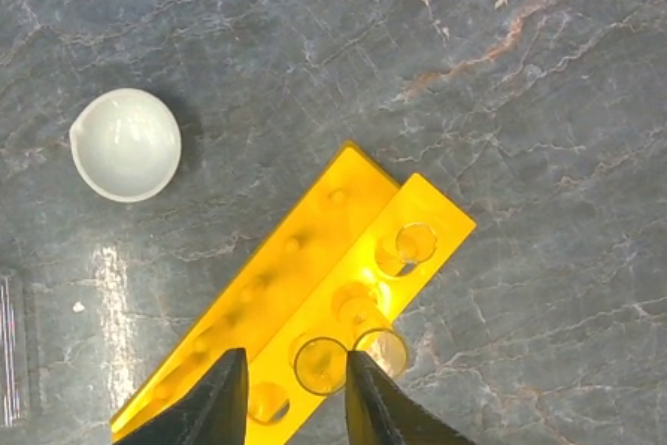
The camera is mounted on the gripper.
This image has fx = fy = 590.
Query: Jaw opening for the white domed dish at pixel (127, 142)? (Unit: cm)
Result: about 7 cm
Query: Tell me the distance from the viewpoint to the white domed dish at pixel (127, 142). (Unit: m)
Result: about 0.35 m
